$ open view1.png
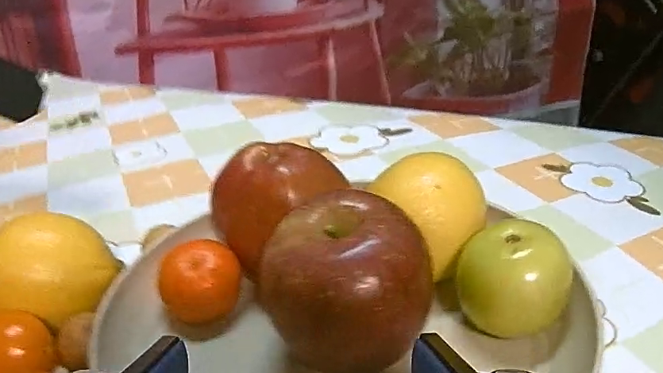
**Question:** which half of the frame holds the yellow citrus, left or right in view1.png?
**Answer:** Left

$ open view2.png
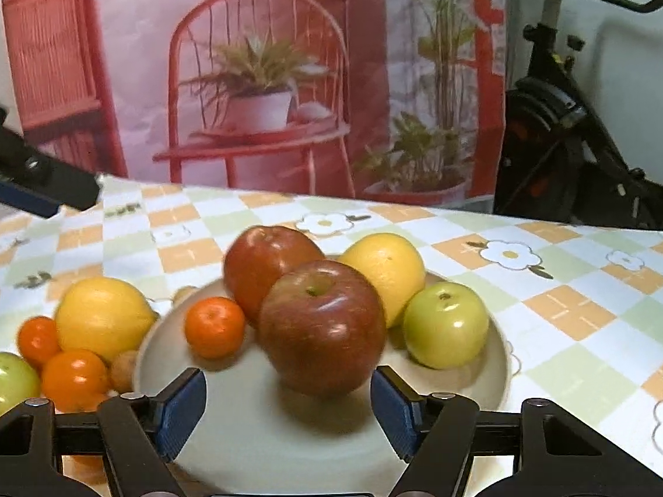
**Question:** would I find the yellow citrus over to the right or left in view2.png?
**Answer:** Left

